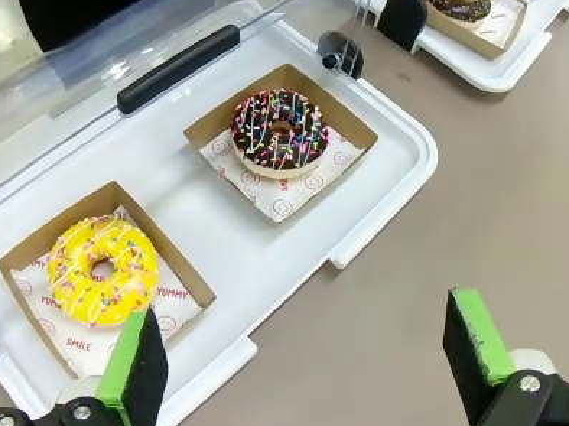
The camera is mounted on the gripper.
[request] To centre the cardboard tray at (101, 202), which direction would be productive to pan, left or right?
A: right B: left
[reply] B
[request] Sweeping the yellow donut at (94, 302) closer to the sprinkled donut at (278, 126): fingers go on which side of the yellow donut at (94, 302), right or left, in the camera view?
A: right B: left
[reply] B
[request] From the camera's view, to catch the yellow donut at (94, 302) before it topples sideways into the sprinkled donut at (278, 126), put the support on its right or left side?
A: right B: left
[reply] A
